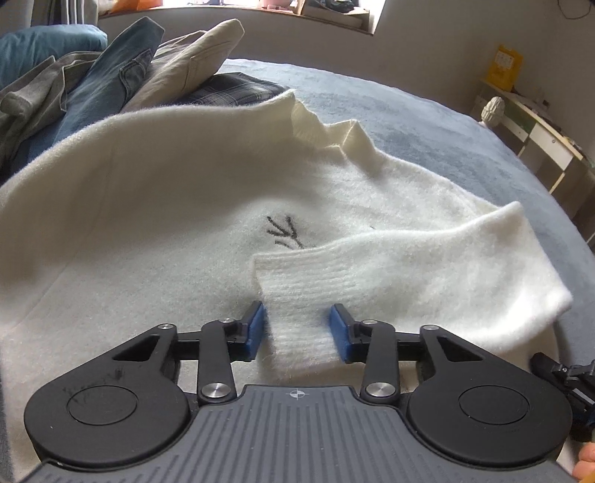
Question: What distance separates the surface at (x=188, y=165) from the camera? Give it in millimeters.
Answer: 214 mm

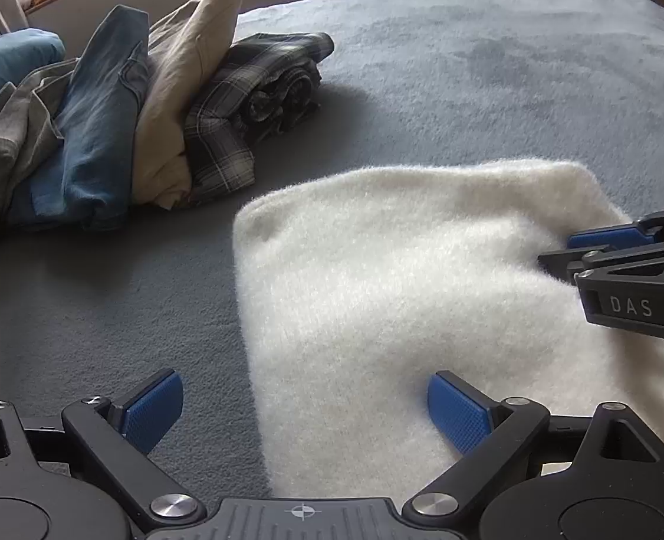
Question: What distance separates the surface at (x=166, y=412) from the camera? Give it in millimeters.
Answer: 122 mm

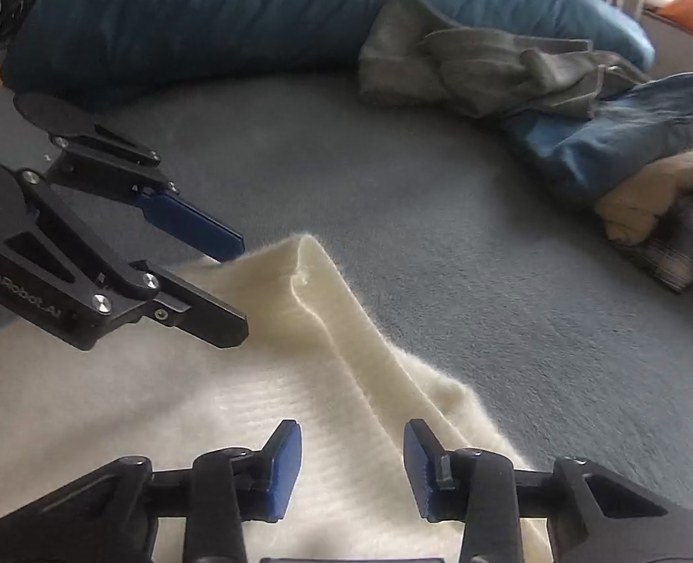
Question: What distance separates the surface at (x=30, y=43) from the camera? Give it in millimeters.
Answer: 429 mm

